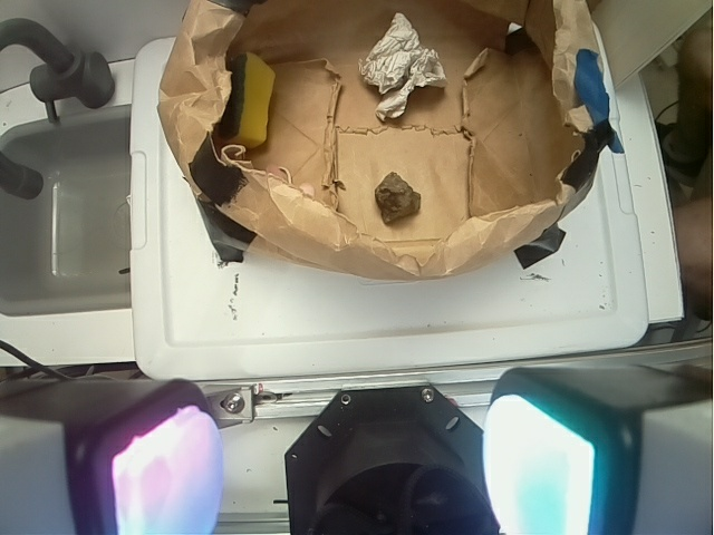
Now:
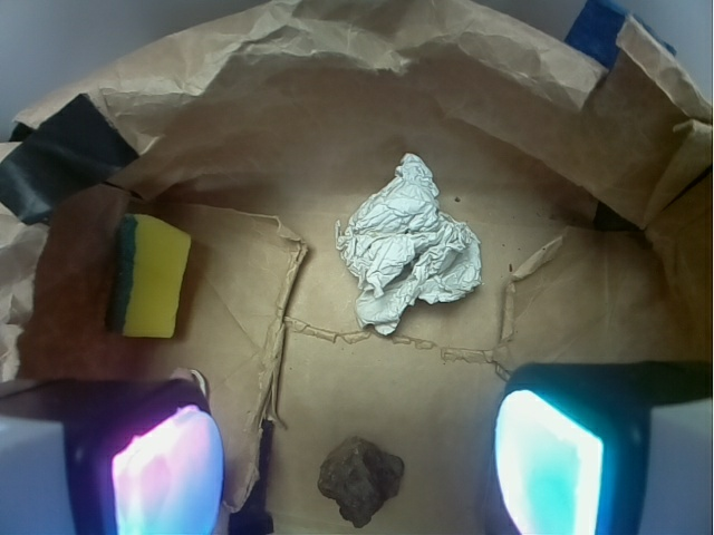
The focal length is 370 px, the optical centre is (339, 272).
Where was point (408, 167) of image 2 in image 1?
[399, 19]
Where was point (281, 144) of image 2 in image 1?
[318, 19]
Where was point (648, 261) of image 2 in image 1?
[537, 63]
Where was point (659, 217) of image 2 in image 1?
[528, 15]
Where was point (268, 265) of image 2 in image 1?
[317, 96]
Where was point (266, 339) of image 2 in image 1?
[324, 137]
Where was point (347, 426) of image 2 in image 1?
[382, 181]
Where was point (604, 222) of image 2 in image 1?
[511, 50]
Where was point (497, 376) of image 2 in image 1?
[464, 139]
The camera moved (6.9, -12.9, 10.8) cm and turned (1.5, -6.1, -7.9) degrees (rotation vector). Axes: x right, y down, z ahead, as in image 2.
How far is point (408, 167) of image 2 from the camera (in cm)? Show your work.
Same point in image 1: (399, 19)
Lens distortion: too large to triangulate
Depth ≈ 15.6 cm
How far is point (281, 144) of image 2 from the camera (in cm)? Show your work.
Same point in image 1: (318, 19)
Lens distortion: too large to triangulate
Depth ≈ 17.6 cm
